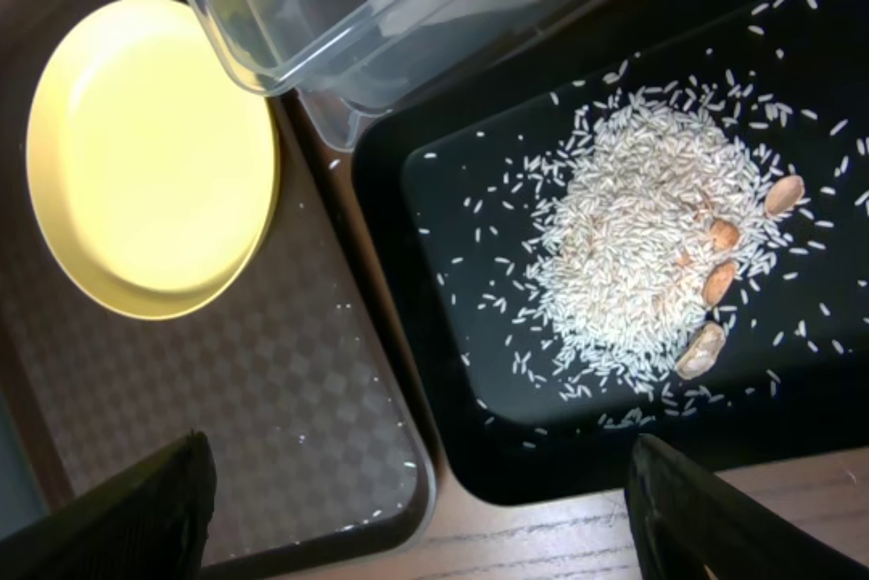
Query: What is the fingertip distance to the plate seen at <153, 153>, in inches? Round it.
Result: ~12 in
